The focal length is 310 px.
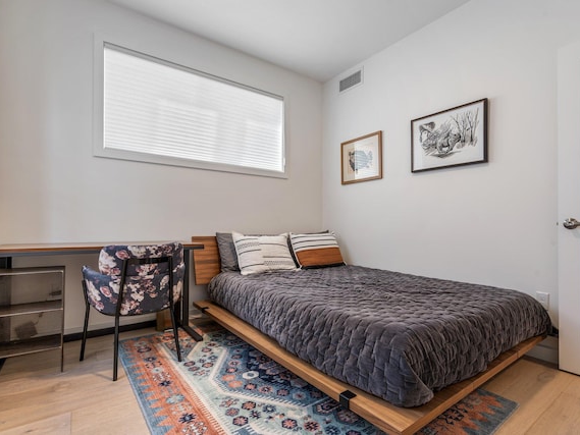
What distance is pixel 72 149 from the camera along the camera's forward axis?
243cm

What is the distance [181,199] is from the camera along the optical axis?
2909 millimetres

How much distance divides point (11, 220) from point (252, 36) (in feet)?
8.31

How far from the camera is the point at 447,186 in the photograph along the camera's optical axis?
2616 mm

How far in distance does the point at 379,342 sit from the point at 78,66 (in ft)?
9.62

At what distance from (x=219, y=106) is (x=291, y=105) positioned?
3.01 ft

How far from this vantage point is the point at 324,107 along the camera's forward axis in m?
3.94

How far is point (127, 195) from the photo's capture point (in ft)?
8.66

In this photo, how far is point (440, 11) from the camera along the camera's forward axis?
2600mm

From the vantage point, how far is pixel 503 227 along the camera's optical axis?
7.48ft

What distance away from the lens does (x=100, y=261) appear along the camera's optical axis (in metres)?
1.85

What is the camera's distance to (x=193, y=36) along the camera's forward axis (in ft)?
9.85

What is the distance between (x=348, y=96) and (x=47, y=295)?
136 inches

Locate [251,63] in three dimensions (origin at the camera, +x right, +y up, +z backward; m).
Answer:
(-0.42, 1.69, -3.38)

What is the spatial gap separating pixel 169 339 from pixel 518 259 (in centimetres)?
269

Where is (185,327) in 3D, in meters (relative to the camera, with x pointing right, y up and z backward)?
(-0.88, -0.93, -2.59)

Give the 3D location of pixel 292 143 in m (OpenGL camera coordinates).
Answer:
(0.02, 0.89, -3.69)

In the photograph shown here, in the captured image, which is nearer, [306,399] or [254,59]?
[306,399]

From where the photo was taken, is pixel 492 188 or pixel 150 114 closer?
pixel 492 188

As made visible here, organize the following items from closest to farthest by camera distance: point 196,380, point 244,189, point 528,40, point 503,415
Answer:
point 503,415 → point 196,380 → point 528,40 → point 244,189

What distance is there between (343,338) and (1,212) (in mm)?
2467

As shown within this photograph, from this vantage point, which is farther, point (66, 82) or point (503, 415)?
point (66, 82)

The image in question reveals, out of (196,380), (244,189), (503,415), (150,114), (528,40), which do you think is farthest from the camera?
(244,189)
